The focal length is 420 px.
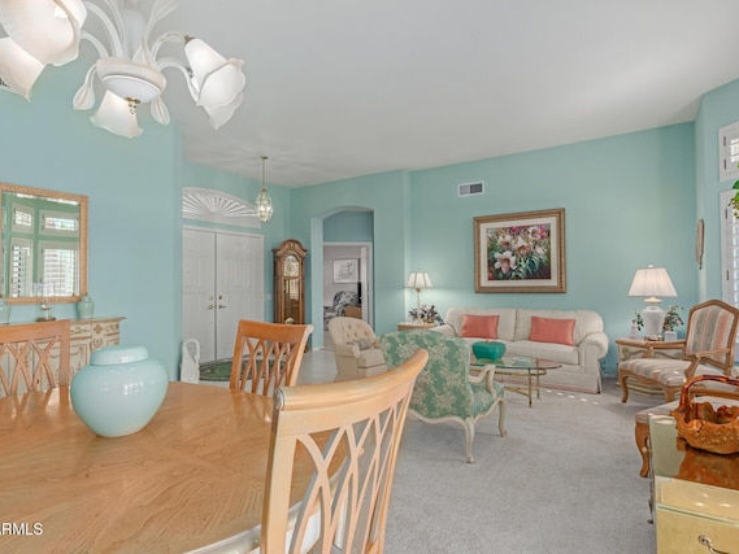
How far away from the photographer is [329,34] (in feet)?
9.73

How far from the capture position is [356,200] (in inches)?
281

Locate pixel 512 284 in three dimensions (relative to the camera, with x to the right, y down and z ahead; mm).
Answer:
(2022, 111, 5899)

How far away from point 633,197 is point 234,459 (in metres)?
5.54

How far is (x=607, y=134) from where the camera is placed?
16.9 feet

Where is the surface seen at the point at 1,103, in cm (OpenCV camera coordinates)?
(-281, -133, 316)

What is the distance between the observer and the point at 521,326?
556 centimetres

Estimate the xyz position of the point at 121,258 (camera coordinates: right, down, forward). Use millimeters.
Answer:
(-2341, -171, 3906)

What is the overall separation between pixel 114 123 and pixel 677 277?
5.61 m

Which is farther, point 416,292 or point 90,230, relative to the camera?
point 416,292

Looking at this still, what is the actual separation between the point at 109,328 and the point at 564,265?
206 inches

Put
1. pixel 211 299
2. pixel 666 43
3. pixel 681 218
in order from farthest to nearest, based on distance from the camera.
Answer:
pixel 211 299 → pixel 681 218 → pixel 666 43

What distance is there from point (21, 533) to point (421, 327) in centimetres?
541

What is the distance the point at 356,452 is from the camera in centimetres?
74

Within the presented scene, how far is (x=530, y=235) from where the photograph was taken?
577 cm

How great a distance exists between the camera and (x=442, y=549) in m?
1.89

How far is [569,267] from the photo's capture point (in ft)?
18.1

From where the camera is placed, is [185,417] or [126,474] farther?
[185,417]

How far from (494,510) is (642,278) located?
340 centimetres

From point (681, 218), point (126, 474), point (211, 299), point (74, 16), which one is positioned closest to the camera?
point (126, 474)

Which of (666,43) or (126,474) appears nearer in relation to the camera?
(126,474)

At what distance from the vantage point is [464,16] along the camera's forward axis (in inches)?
109

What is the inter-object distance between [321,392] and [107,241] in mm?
4007
